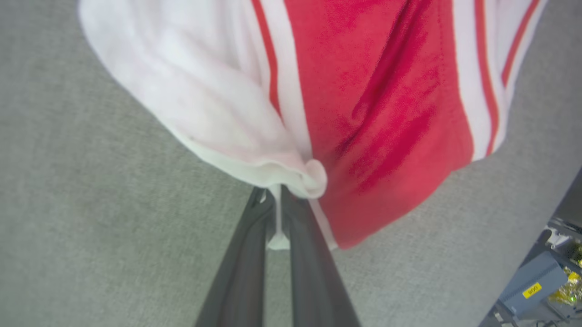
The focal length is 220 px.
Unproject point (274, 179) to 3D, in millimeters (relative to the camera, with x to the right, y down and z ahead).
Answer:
(-6, 9, 88)

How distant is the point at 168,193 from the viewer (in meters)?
0.107

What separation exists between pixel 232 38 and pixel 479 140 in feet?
0.383

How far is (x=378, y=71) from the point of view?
0.094 metres

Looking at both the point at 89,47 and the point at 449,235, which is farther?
the point at 449,235

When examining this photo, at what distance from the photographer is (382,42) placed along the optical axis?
0.295 feet

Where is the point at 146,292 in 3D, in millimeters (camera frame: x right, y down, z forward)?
(-78, 74, 118)

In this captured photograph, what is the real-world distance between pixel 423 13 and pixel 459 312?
0.167m

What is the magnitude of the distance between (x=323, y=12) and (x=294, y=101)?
0.121ft

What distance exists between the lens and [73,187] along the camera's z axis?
0.109m

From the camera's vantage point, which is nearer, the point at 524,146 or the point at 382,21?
the point at 382,21

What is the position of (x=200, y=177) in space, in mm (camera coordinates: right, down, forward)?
(-42, 10, 105)

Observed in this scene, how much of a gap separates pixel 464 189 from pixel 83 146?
191mm

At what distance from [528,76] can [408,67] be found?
68mm

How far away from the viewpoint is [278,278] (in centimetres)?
11.4

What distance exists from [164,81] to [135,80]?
0.015 m

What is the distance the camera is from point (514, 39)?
0.091 meters

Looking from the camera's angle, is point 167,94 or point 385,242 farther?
point 385,242

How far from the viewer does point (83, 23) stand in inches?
3.62

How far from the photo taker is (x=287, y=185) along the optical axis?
0.088 metres

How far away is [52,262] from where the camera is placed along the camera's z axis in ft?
0.388
